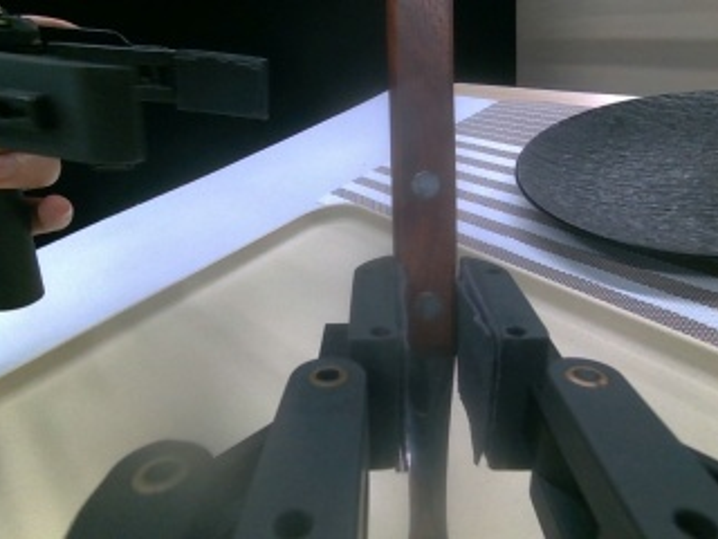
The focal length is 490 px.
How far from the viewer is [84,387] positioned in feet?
0.856

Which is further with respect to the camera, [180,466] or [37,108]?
[37,108]

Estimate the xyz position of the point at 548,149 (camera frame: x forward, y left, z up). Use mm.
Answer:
(327, -130, 82)

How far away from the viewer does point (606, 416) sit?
0.060 meters

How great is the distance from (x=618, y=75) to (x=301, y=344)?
1.422m

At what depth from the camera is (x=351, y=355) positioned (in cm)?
7.6

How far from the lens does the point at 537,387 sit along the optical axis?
73 mm

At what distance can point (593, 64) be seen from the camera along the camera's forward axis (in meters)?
1.343

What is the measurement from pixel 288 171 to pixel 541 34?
1.274 metres

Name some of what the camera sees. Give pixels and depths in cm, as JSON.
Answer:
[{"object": "handle", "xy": [420, 169], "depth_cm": 9.2}]

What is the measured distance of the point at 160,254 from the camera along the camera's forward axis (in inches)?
14.78

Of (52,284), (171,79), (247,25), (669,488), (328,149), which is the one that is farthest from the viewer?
(247,25)

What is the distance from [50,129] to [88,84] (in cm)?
1.7

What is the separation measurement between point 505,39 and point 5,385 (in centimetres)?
126.4

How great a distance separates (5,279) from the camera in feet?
0.677

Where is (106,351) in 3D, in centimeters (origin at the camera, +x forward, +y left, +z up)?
(28.2, 14.3, -4.7)

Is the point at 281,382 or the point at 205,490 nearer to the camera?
the point at 205,490

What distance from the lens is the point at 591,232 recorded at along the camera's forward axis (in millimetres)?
237
